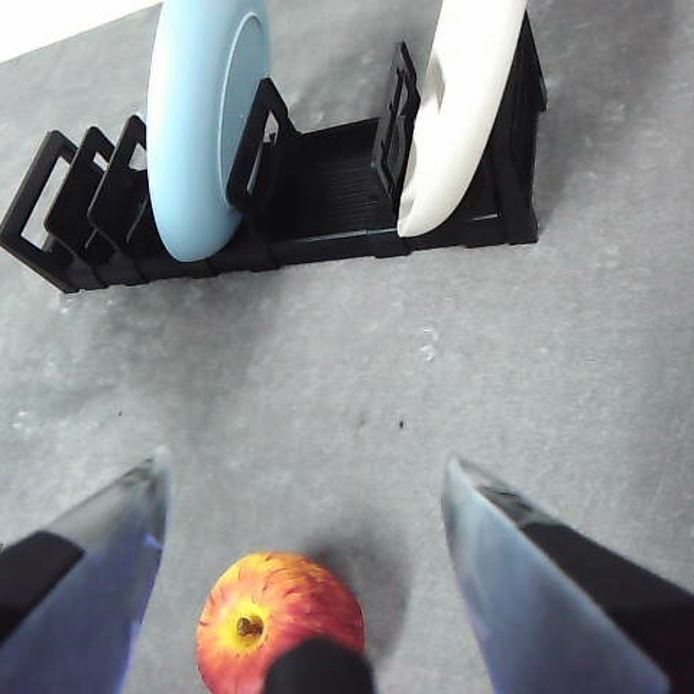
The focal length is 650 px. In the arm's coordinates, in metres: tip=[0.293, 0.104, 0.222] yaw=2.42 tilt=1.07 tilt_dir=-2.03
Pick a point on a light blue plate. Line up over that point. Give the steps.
Light blue plate: pixel (211, 54)
Spot straight below the gripper: (502, 668)
Gap right in the image ≈ -0.073 m
Gap up in the image ≈ 0.268 m
Image right, in the arm's axes = (cos(yaw), sin(yaw)) = (cos(2.42), sin(2.42)) = (-0.751, 0.661)
Image up, in the arm's axes = (-sin(yaw), cos(yaw)) = (-0.661, -0.751)
Move = gap right × image right + gap up × image up = -0.073 × (-0.751, 0.661) + 0.268 × (-0.661, -0.751) = (-0.122, -0.250) m
New position = tip + move = (0.293, 0.104) + (-0.122, -0.250) = (0.171, -0.146) m
Distance to move = √((-0.122)² + (-0.250)²) = 0.278 m
Already lined up (within 0.02 m)? 0.278 ≥ 0.02, so no
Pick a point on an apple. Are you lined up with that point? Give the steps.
Apple: pixel (275, 600)
Spot straight below the gripper: (502, 668)
Gap right in the image ≈ -0.081 m
Gap up in the image ≈ 0.021 m
Image right, in the arm's axes = (cos(yaw), sin(yaw)) = (cos(2.42), sin(2.42)) = (-0.751, 0.661)
Image up, in the arm's axes = (-sin(yaw), cos(yaw)) = (-0.661, -0.751)
Move = gap right × image right + gap up × image up = -0.081 × (-0.751, 0.661) + 0.021 × (-0.661, -0.751) = (0.047, -0.069) m
New position = tip + move = (0.293, 0.104) + (0.047, -0.069) = (0.340, 0.035) m
Distance to move = √(0.047² + (-0.069)²) = 0.083 m
Lined up (within 0.02 m)? 0.083 ≥ 0.02, so no
